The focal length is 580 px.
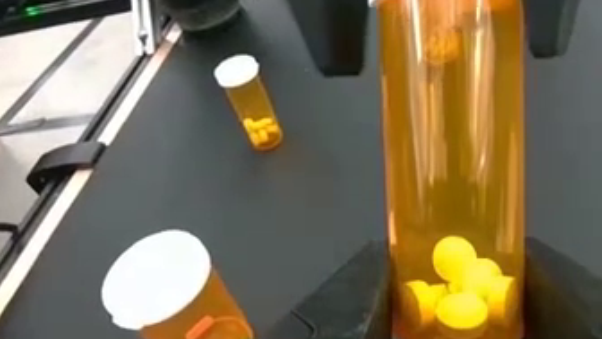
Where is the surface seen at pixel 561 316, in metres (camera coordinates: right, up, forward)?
(0.036, -0.020, 0.075)

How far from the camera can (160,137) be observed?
46.8cm

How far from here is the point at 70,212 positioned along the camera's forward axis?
429 mm

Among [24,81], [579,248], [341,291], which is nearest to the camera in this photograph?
[341,291]

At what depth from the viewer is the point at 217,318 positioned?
266mm

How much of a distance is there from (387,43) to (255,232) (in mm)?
275

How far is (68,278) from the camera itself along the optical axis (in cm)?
37.8

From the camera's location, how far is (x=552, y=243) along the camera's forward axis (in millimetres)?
276

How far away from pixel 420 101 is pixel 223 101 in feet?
1.322

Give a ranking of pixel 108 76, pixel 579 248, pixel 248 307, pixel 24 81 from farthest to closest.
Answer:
1. pixel 24 81
2. pixel 108 76
3. pixel 248 307
4. pixel 579 248

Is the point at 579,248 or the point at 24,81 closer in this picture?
the point at 579,248

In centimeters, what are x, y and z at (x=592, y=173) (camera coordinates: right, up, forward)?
(16.0, -0.2, 30.0)

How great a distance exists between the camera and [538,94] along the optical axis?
14.26 inches

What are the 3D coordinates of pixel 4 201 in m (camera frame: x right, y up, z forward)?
(-0.969, -0.106, 2.101)

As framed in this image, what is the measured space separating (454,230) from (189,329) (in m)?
0.190

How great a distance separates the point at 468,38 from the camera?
0.081 m

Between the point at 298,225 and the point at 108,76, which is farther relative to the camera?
the point at 108,76

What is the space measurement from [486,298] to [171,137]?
40.0 cm

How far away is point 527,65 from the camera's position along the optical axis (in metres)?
0.388

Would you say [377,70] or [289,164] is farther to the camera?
[377,70]

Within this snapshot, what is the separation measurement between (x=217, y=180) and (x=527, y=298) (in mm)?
328

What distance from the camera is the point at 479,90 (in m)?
0.083

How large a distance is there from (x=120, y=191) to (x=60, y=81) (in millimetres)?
2494
